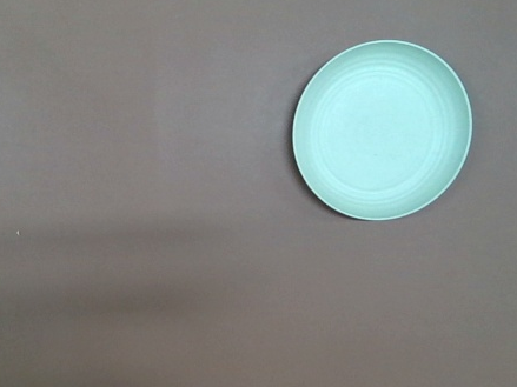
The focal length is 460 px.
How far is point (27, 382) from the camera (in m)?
0.689
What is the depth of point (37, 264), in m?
0.656
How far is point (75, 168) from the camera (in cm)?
62.8
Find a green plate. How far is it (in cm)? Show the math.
Pixel: (382, 129)
Edges: (381, 40), (381, 220)
Apparent span = 220 − 40 = 180 px
Actual span ≈ 22.5 cm
Depth = focal length × actual span / apparent span = 460 × 22.5 / 180 = 57.5 cm
